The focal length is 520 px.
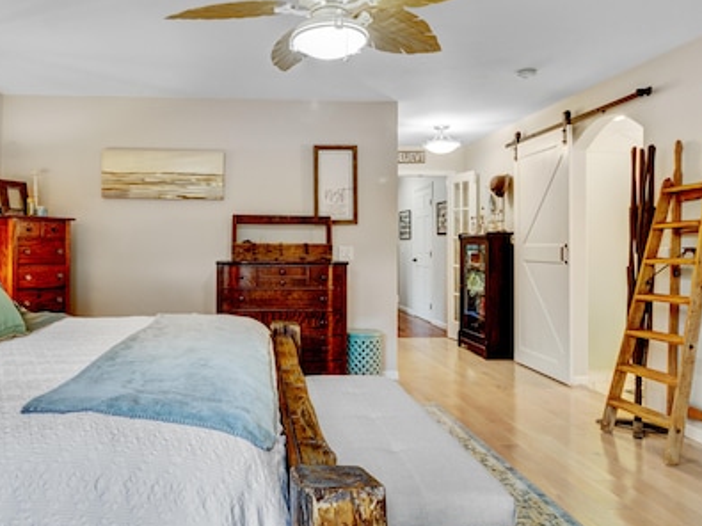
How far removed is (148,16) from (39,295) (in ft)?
6.89

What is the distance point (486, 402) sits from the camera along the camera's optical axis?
405cm

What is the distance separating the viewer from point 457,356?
5787 millimetres

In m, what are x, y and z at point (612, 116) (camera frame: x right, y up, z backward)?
(1.92, 1.10, -4.29)

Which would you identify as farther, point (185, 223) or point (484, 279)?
point (484, 279)

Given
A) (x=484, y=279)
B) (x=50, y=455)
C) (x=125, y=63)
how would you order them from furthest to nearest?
1. (x=484, y=279)
2. (x=125, y=63)
3. (x=50, y=455)

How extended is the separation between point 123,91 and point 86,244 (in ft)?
4.28

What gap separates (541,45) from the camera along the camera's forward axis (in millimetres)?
3459

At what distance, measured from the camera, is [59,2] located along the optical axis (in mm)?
2496

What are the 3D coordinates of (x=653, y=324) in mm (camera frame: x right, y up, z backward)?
(2017, -418, -3942)

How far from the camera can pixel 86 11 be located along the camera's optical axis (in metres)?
2.60

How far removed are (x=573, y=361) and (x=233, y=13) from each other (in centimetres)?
396

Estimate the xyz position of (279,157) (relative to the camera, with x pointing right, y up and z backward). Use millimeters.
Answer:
(-633, 912, -4470)

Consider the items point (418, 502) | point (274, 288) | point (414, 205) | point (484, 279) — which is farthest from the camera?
point (414, 205)

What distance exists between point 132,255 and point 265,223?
117 cm

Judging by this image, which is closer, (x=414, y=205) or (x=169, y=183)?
(x=169, y=183)

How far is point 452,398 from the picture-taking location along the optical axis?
409 cm

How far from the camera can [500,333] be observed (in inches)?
226

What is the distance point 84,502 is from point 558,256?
4568 millimetres

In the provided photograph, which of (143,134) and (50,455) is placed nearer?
(50,455)

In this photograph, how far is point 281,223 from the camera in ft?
14.5

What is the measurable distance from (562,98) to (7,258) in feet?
15.0

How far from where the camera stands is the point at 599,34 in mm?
3350
